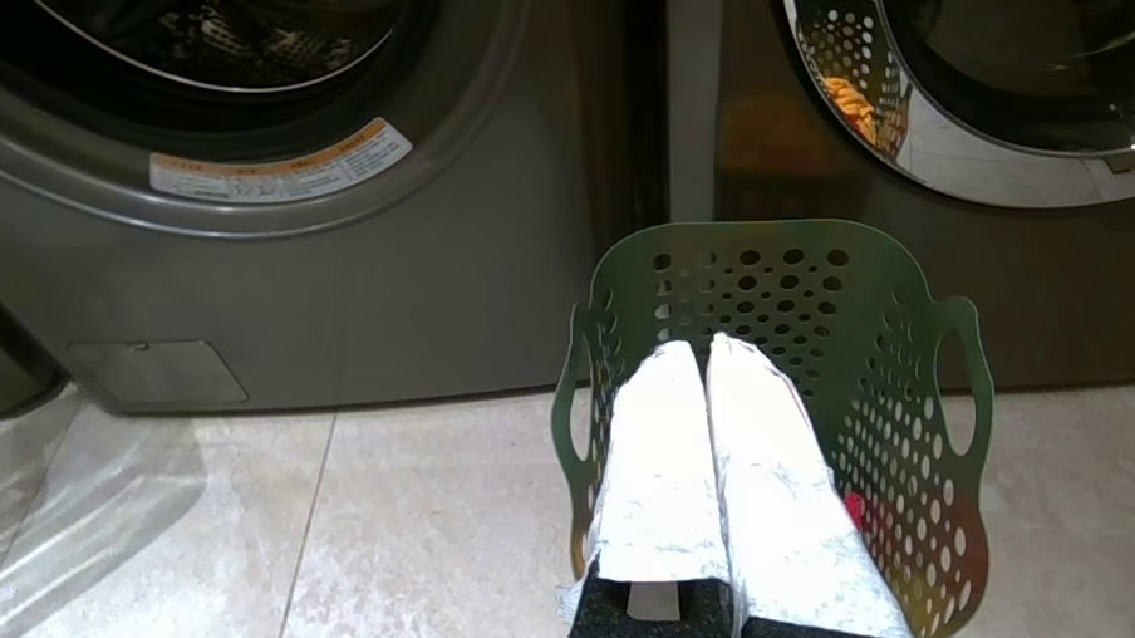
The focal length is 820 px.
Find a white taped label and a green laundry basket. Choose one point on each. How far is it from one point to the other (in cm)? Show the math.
White taped label: at (306, 177), depth ≈ 77.3 cm
Green laundry basket: at (809, 286), depth ≈ 78.5 cm
Difference across the image ≈ 49.0 cm
Depth difference = 78.5 - 77.3 = 1.2 cm
Straight-line distance = √(difference across the image² + depth difference²) = √(49.0² + 1.2²) = 49.0 cm
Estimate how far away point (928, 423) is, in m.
0.655
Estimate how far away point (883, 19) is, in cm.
61.5
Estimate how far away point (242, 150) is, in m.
0.760
